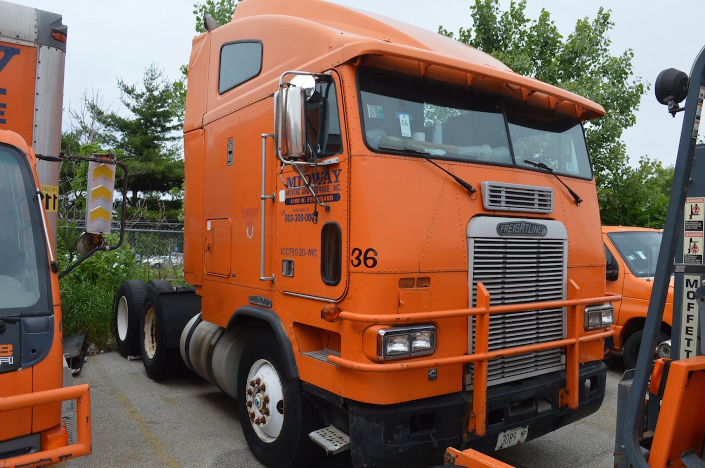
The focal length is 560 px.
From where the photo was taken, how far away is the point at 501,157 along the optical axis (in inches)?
162

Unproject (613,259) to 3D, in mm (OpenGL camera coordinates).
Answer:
(3503, -337, -7527)

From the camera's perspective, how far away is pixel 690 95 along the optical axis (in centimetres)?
264

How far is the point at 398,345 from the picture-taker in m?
3.39

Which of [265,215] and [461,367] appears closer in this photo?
[461,367]

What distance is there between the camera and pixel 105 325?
8.31m

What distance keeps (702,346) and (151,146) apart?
33.5m

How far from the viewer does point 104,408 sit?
582 cm

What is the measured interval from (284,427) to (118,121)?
31.8m

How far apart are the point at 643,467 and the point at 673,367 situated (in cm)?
48

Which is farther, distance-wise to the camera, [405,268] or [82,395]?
[405,268]

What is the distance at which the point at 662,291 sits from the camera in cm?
262

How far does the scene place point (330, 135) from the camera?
12.5 feet

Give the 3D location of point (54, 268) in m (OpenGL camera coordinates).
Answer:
(-1.80, -0.21, -3.38)

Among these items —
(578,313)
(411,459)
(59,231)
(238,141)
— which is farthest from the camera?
(59,231)

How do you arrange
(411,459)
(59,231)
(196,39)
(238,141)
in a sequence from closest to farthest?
1. (411,459)
2. (238,141)
3. (196,39)
4. (59,231)

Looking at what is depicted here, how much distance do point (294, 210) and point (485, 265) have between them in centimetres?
144

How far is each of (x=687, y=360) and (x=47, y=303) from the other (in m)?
3.45

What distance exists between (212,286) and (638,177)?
11.7m

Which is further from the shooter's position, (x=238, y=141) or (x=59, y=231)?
(x=59, y=231)

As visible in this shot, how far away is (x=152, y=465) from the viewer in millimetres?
4523

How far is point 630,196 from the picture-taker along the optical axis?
549 inches

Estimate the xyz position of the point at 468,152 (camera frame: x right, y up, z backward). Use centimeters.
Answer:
(82, 58, -396)
